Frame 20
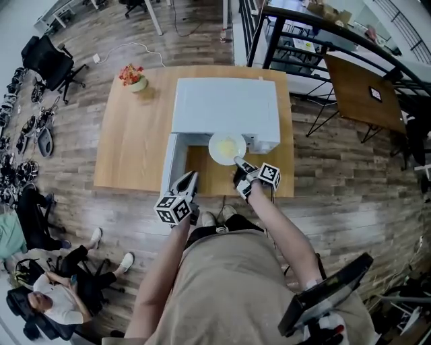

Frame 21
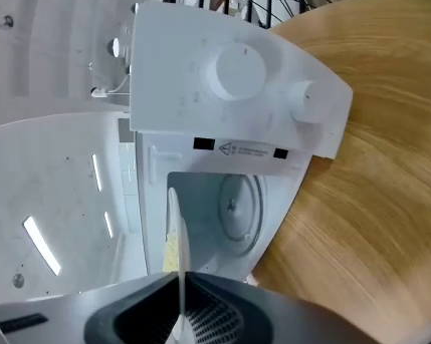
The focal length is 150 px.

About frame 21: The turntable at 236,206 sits 0.362 metres from the camera.
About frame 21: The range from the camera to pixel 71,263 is 2.320 metres.
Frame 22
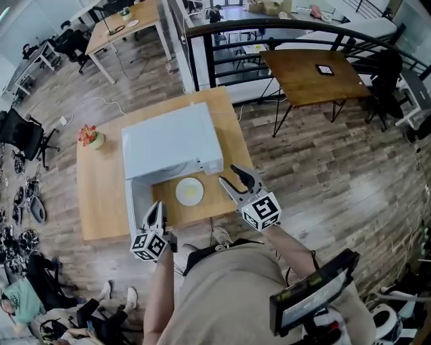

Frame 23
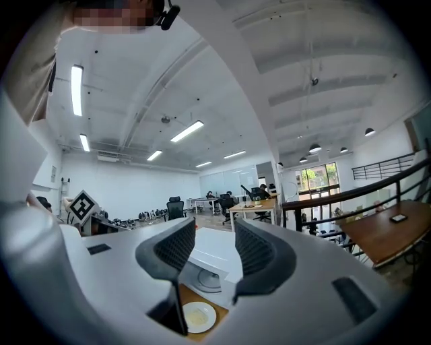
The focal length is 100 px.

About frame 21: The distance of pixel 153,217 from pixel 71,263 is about 4.661 metres.
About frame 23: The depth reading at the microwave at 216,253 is 0.310 metres.
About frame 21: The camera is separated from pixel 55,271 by 1.291 metres.
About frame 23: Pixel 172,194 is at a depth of 5.167 metres.
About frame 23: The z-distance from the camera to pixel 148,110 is 2.067 metres.
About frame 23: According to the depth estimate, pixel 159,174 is 4.991 metres from the camera.
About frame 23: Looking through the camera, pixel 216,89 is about 2.073 metres away.
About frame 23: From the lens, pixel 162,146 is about 4.263 metres away.
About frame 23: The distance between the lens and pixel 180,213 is 2.621 metres.
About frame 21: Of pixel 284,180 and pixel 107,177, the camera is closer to pixel 284,180.
